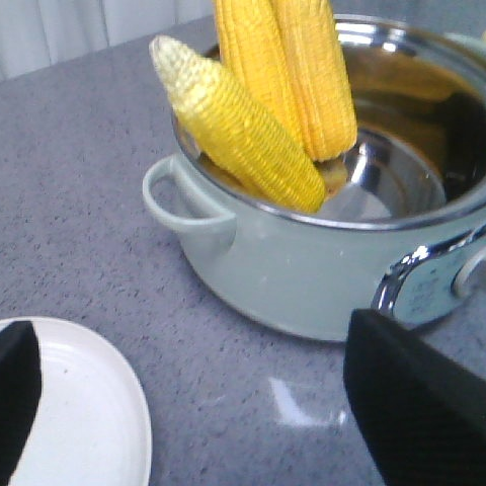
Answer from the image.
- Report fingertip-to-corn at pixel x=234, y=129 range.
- 7.8 inches
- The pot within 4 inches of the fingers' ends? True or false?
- False
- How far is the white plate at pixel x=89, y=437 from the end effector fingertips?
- 9.7 inches
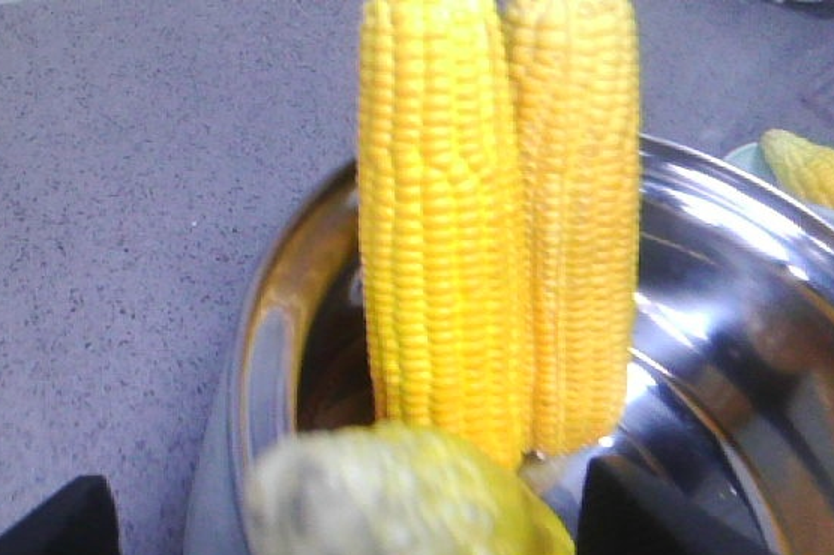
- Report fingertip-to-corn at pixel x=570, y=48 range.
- 5.9 inches
